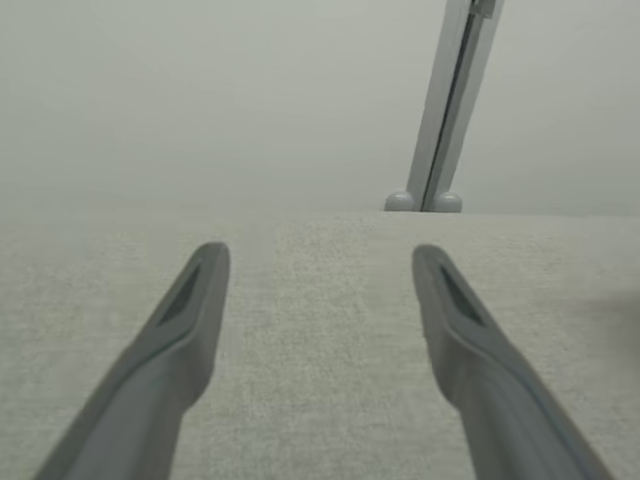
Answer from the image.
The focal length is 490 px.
The distance from the camera to the spot at (330, 218) comes out to 0.337 meters.
The distance from the camera to the spot at (387, 26) comes out to 0.531 meters.
The distance from the camera to the spot at (633, 58) comes out to 0.586 meters.
